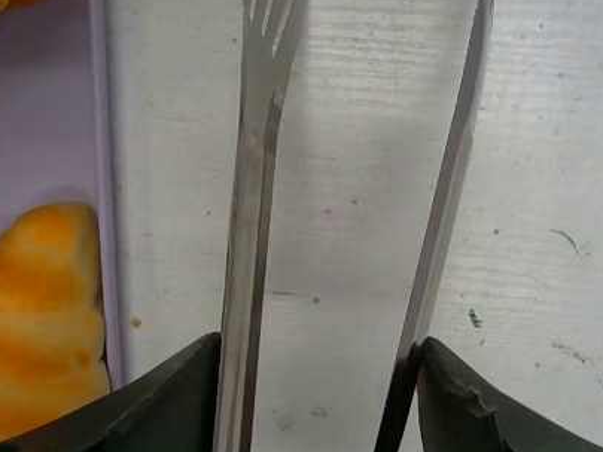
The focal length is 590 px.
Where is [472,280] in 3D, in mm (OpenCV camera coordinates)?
(66, 21, 219)

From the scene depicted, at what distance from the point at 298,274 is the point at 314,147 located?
48 mm

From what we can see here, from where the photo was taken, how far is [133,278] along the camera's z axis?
23.4 centimetres

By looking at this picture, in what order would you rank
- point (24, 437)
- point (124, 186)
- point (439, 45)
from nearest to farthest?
point (24, 437) < point (439, 45) < point (124, 186)

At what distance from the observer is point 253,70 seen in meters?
0.215

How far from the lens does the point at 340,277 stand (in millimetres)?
225

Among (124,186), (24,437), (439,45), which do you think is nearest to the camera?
(24,437)

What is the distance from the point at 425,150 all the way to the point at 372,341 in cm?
7.6

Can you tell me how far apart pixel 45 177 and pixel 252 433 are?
129mm

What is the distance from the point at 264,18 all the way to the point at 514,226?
116 mm

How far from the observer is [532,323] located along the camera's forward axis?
0.219 m

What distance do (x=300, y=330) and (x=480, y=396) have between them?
137mm

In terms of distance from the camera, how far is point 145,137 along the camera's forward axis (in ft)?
0.734

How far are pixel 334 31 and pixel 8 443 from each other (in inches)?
6.68

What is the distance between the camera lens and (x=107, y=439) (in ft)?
0.265

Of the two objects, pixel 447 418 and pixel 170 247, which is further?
pixel 170 247

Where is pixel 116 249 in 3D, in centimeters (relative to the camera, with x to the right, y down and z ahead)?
(-7.1, 0.9, 23.2)

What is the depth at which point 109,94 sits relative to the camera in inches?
8.76

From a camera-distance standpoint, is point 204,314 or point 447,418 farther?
point 204,314

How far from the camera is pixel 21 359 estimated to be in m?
0.198

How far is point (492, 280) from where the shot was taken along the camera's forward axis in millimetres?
218

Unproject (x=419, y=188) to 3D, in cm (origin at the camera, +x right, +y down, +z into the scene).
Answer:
(4.3, -1.4, 21.5)

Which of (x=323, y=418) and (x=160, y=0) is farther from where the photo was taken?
(x=323, y=418)
